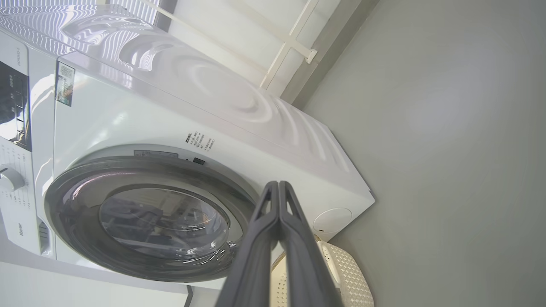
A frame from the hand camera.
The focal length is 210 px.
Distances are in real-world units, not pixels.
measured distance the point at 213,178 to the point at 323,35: 45.7 inches.
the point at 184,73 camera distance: 19.8 inches.
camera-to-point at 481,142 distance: 16.1 inches.
